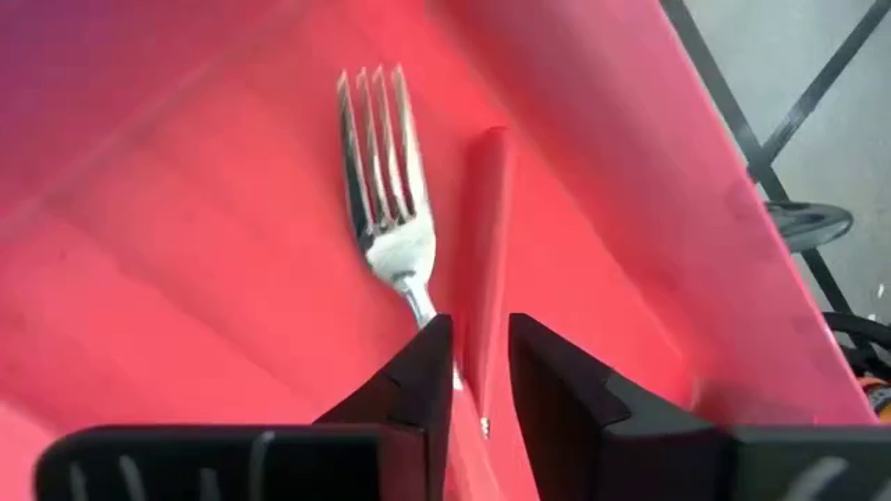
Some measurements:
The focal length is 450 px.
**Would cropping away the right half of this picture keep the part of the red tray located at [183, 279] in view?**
yes

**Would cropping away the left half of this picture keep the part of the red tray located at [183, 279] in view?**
no

